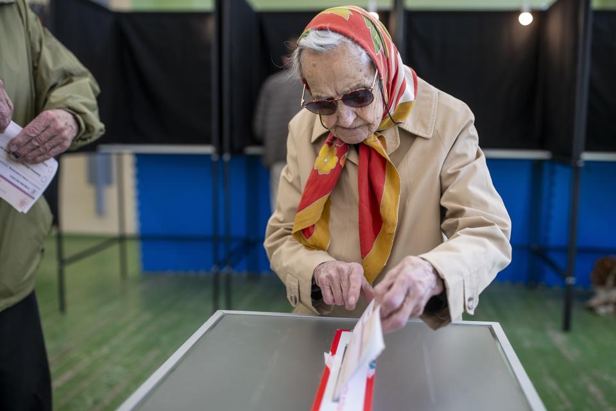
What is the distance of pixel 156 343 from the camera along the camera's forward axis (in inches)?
115

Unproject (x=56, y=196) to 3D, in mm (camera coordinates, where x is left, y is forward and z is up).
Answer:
(1652, 3457, 61)

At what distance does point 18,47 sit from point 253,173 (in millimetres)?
2958

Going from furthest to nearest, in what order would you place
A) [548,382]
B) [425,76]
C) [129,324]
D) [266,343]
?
[425,76] → [129,324] → [548,382] → [266,343]

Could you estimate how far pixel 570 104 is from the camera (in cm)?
303

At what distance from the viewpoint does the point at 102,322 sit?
3.22 meters

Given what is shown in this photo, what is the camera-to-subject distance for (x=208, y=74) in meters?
4.01

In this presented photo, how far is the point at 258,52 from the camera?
4.02 m

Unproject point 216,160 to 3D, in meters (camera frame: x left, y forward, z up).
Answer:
(0.56, 3.26, 0.28)

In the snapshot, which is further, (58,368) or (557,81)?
(557,81)

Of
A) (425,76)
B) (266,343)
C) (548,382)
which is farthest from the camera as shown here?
(425,76)

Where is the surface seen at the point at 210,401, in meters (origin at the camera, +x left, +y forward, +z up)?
(0.15, 0.82, -0.30)

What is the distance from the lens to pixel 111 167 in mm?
5746

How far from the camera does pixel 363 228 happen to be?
3.92 ft

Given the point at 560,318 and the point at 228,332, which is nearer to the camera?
the point at 228,332

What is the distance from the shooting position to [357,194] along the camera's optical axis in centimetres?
127

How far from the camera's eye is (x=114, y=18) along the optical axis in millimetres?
3949

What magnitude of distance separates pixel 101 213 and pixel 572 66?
4.85 metres

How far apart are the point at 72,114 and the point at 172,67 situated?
2.77 meters

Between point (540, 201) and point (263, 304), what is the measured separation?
2256 mm

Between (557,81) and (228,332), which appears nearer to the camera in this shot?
(228,332)

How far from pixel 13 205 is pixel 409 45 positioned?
3.12m

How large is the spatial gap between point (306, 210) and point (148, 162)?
3454 millimetres
